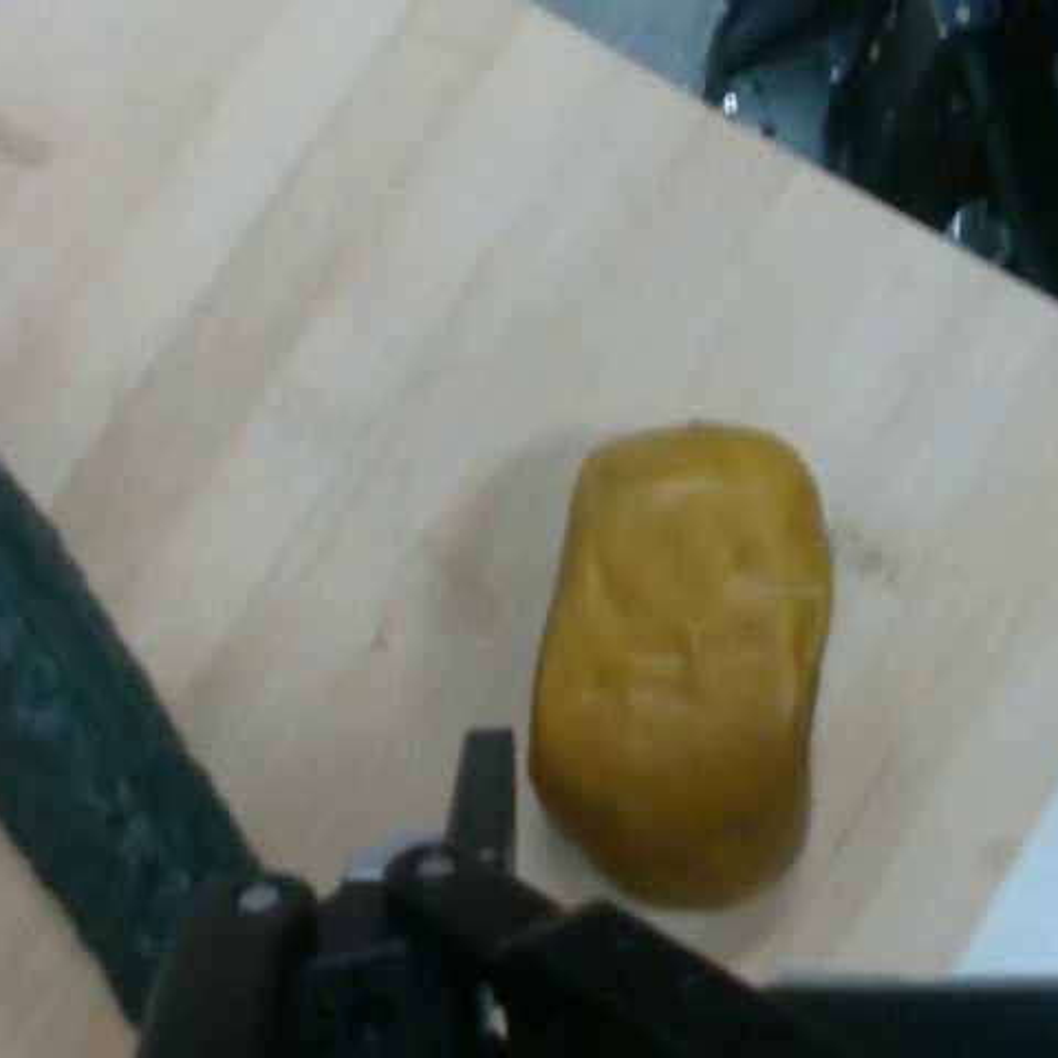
closest between the brownish-yellow potato and the board = brownish-yellow potato
the brownish-yellow potato width, estimated (millimetres) = 50
the brownish-yellow potato long side (millimetres) = 90
Euclidean the dark cucumber seen at [31, 730]–the board seen at [320, 333] (millimetres) = 105
